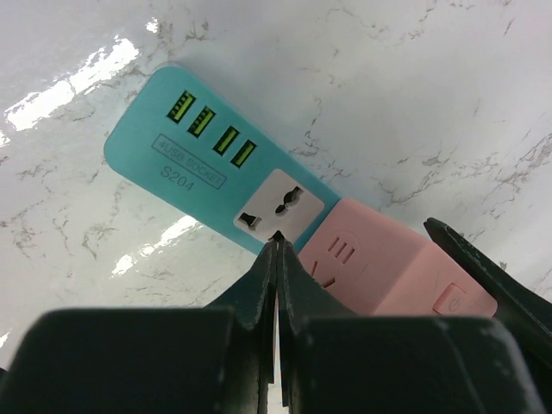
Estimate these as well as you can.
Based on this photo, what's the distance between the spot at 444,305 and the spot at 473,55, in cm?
14.5cm
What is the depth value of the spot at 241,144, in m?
0.150m
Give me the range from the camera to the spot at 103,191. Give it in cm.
16.4cm
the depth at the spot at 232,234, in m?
0.171m
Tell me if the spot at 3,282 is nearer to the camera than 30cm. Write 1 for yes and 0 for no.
1
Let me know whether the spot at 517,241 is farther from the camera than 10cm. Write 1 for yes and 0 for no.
1
